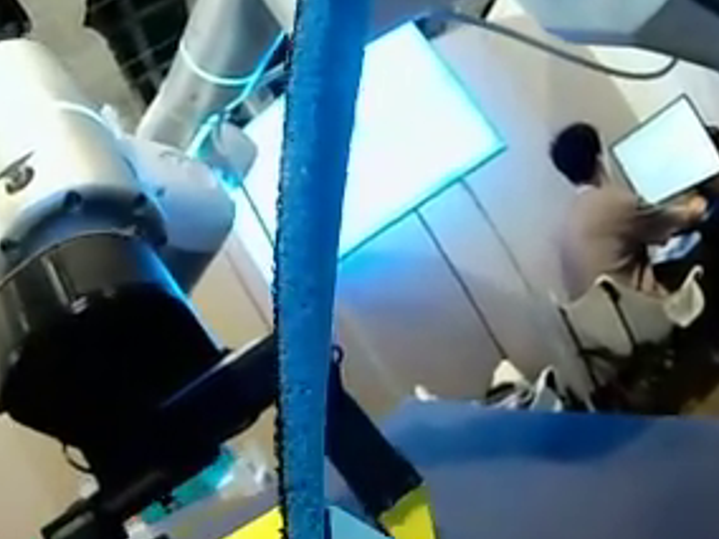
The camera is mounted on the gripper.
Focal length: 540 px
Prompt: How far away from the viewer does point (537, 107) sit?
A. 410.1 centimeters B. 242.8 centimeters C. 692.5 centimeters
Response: B. 242.8 centimeters

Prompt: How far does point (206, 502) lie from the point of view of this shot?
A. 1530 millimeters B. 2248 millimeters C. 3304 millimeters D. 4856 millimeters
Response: A. 1530 millimeters

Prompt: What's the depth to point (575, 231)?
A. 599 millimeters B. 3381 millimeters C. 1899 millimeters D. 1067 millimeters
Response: C. 1899 millimeters

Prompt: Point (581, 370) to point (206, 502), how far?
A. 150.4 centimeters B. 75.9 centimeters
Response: A. 150.4 centimeters

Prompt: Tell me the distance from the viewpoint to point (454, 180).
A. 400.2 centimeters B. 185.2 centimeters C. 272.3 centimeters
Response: B. 185.2 centimeters

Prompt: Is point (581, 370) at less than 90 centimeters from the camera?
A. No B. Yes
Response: A. No

